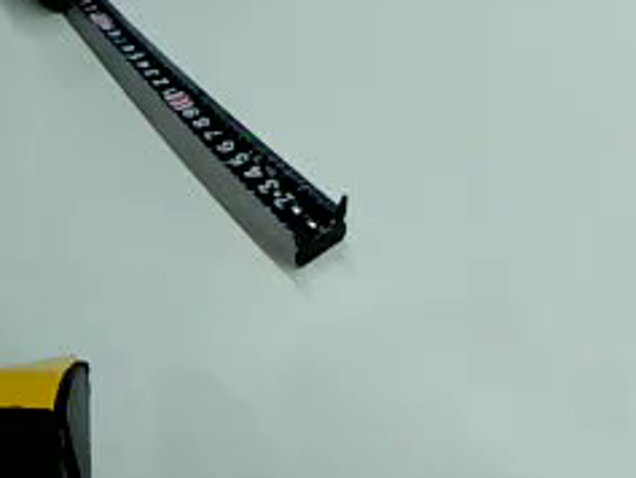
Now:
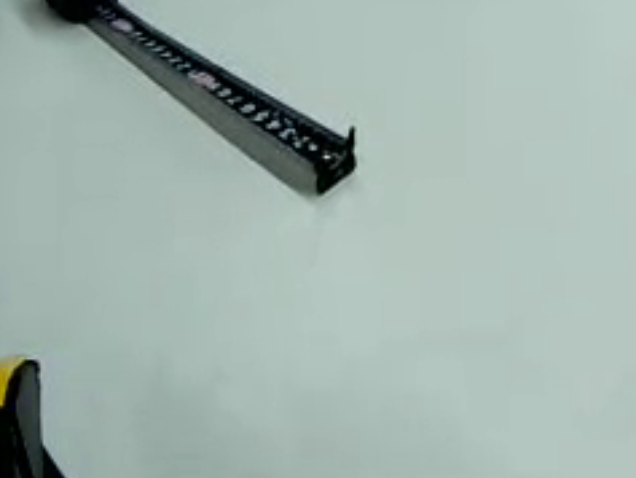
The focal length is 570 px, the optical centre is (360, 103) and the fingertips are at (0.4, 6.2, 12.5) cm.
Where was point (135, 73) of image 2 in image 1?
[110, 82]
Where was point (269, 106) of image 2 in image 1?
[251, 146]
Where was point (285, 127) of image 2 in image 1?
[266, 178]
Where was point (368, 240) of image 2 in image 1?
[353, 290]
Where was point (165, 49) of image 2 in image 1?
[143, 57]
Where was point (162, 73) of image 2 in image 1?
[137, 87]
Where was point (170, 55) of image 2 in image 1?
[147, 65]
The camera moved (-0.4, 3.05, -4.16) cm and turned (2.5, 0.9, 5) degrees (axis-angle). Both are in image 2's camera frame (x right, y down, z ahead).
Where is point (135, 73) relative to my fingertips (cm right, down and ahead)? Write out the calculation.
In image 1: (110, 82)
Lens distortion: large, but it mostly cancels out here
Without the rotation = (110, 82) rotated by (-2.5, -0.9, -5) degrees = (99, 129)
Parallax in y = 129 − 73 = 56 px
Pixels from centre = 129 − 103 = 26 px
Depth = (focal length × move down − pixels from centre × move ahead) ÷ parallax = (570 × 3.05 − 26 × (-4.16)) ÷ 56 = (1738.5 − (-108.16)) ÷ 56 = 1846.66 ÷ 56 = 33.0 cm
Right of the camera ≈ -13.8 cm
Down from the camera ≈ -1.8 cm
Offset = (right, down, depth) − fingertips = (-13.8, -1.8, 33.0) − (0.4, 6.2, 12.5) = (-14.2, -8.0, 20.5) cm
Is that point where the fingertips would close? no
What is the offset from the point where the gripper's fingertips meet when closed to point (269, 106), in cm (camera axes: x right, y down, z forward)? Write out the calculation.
In image 1: (251, 146)
Lens distortion: small
Without the rotation = (251, 146) rotated by (-2.5, -0.9, -5) degrees = (246, 181)
Parallax in y = 181 − 106 = 75 px
Pixels from centre = 181 − 103 = 78 px
Depth = (focal length × move down − pixels from centre × move ahead) ÷ parallax = (570 × 3.05 − 78 × (-4.16)) ÷ 75 = (1738.5 − (-324.48)) ÷ 75 = 2062.98 ÷ 75 = 27.5 cm
Right of the camera = (x − centre x) × depth ÷ focal length = (269 − 360) × 27.5 ÷ 570 = -4.4 cm
Down from the camera = (y − centre y) × depth ÷ focal length = (106 − 103) × 27.5 ÷ 570 = 0.1 cm
Offset = (right, down, depth) − fingertips = (-4.4, 0.1, 27.5) − (0.4, 6.2, 12.5) = (-4.8, -6.1, 15.0) cm
Is that point where the fingertips would close? no
